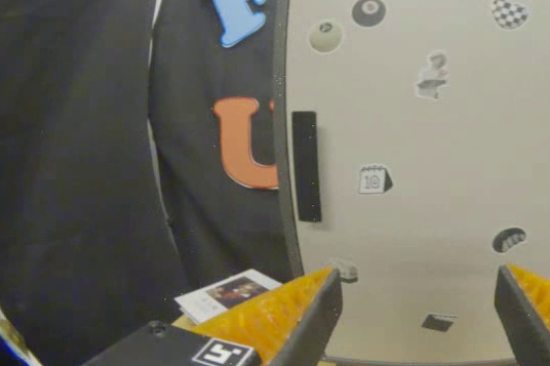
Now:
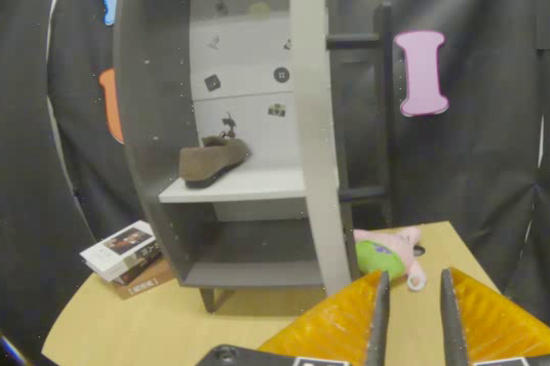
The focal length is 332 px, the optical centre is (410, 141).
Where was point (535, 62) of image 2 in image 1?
out of view
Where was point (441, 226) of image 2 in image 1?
out of view
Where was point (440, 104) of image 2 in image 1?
out of view
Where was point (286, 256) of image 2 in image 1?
hidden
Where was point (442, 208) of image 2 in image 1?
out of view
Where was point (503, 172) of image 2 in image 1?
out of view
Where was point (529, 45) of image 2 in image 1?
out of view
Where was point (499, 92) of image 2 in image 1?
out of view
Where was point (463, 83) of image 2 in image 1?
out of view
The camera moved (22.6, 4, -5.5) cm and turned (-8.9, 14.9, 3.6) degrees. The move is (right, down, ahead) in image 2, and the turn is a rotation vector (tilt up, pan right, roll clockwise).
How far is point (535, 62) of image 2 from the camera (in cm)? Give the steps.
Same point in image 1: out of view, so can't triangulate
Depth by eye ≈ 103.8 cm
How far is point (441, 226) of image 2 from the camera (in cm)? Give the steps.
Same point in image 1: out of view, so can't triangulate
Depth by eye ≈ 107.9 cm
